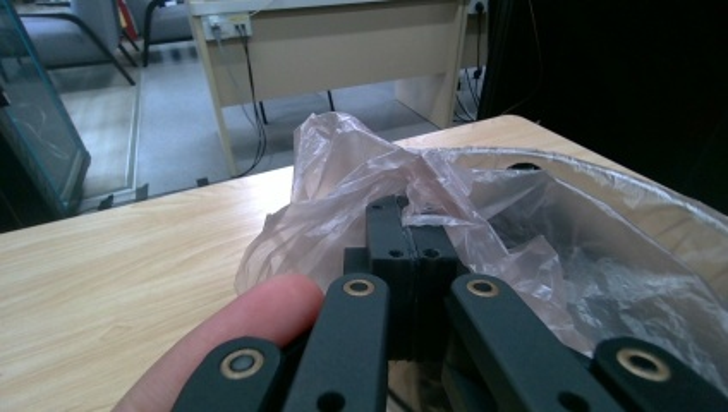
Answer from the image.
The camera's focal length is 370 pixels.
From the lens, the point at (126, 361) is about 0.9 feet away.
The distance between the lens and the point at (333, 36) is 5.1 feet.
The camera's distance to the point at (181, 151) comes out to 6.3 feet.
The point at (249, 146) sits 6.3 feet from the camera.
